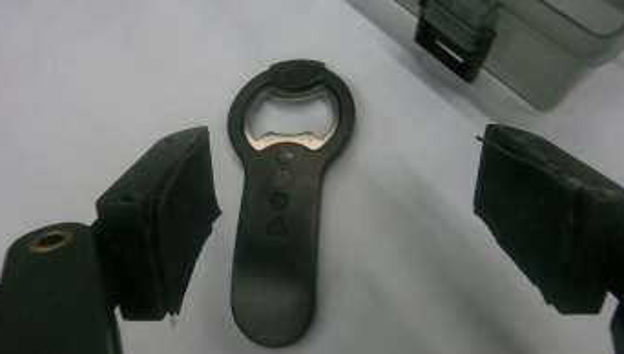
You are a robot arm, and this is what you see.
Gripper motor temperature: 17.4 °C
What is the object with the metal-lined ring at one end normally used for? Taking caps off bottles
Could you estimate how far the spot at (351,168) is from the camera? 14.0 cm
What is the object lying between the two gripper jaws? A bottle opener
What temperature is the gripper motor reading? The gripper motor is reading 17.4 °C.
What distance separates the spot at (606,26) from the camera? 14.2 cm
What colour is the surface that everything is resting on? The surface is white or light grey.
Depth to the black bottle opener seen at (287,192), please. 13.2 cm
